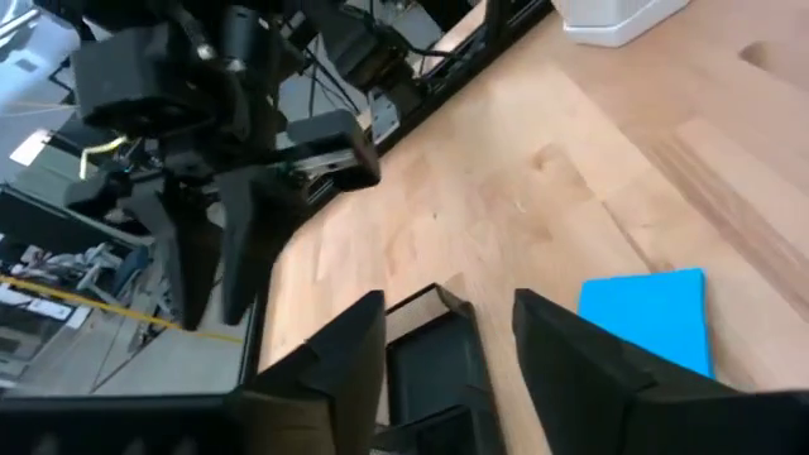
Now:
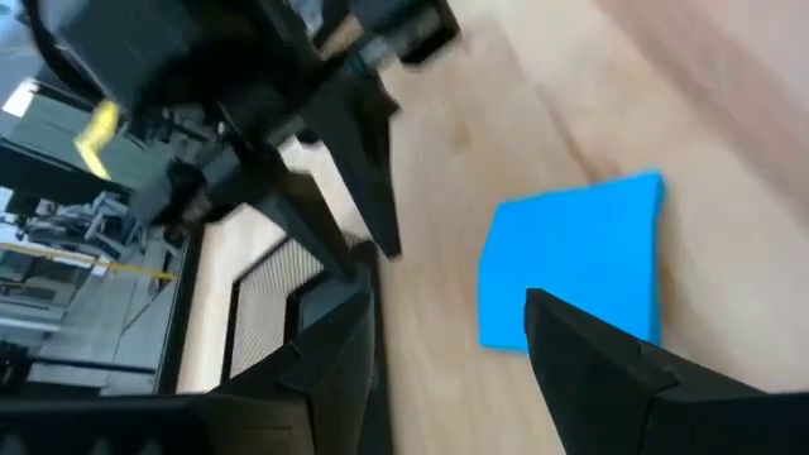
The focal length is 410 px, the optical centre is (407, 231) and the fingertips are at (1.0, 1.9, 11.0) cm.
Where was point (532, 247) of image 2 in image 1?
[615, 313]
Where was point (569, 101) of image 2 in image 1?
[629, 216]
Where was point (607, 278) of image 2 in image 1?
[673, 336]
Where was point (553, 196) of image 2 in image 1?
[624, 279]
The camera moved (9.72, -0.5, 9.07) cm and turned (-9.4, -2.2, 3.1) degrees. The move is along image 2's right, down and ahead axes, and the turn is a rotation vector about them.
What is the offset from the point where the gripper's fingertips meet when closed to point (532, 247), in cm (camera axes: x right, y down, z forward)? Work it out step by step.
In image 1: (615, 313)
Lens distortion: small
Without the rotation = (615, 313) rotated by (9.4, 2.2, -3.1) degrees = (634, 234)
Parallax in x = 634 − 532 = 102 px
Pixels from centre = 634 − 407 = 227 px
Depth = (focal length × move right − pixels from centre × move ahead) ÷ parallax = (410 × 9.72 − 227 × 9.07) ÷ 102 = (3985.2 − 2058.89) ÷ 102 = 1926.31 ÷ 102 = 18.9 cm
Right of the camera = (x − centre x) × depth ÷ focal length = (532 − 407) × 18.9 ÷ 410 = 5.8 cm
Down from the camera = (y − centre y) × depth ÷ focal length = (247 − 231) × 18.9 ÷ 410 = 0.7 cm
Offset = (right, down, depth) − fingertips = (5.8, 0.7, 18.9) − (1.0, 1.9, 11.0) = (4.8, -1.2, 7.9) cm
Between the fingers? no
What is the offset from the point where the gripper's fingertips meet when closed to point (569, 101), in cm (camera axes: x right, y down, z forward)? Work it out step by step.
In image 1: (629, 216)
Lens distortion: small
Without the rotation = (629, 216) rotated by (9.4, 2.2, -3.1) degrees = (652, 133)
Parallax in x = 652 − 569 = 83 px
Pixels from centre = 652 − 407 = 245 px
Depth = (focal length × move right − pixels from centre × move ahead) ÷ parallax = (410 × 9.72 − 245 × 9.07) ÷ 83 = (3985.2 − 2222.15) ÷ 83 = 1763.05 ÷ 83 = 21.2 cm
Right of the camera = (x − centre x) × depth ÷ focal length = (569 − 407) × 21.2 ÷ 410 = 8.4 cm
Down from the camera = (y − centre y) × depth ÷ focal length = (101 − 231) × 21.2 ÷ 410 = -6.7 cm
Offset = (right, down, depth) − fingertips = (8.4, -6.7, 21.2) − (1.0, 1.9, 11.0) = (7.4, -8.6, 10.2) cm
Between the fingers? no
